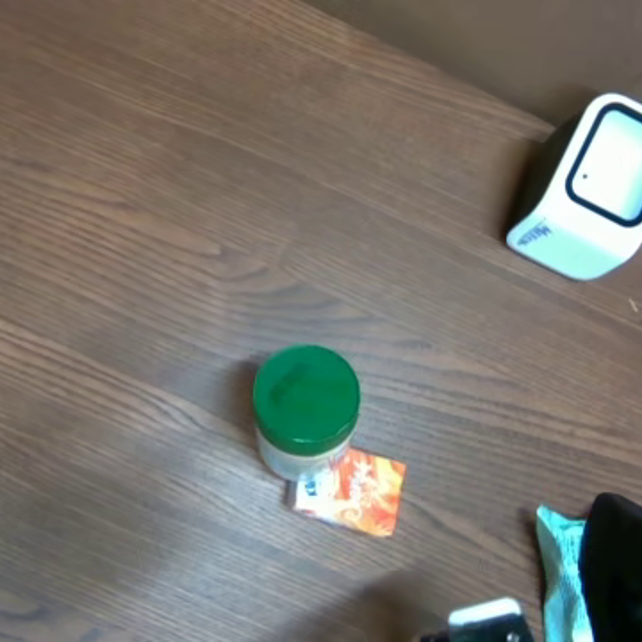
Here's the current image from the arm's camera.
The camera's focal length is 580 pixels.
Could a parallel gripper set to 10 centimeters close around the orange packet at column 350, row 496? yes
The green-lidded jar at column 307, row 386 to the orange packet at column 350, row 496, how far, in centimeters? 10.2 centimeters
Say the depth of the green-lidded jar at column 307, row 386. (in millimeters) 355 millimeters
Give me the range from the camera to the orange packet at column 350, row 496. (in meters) 0.404 meters
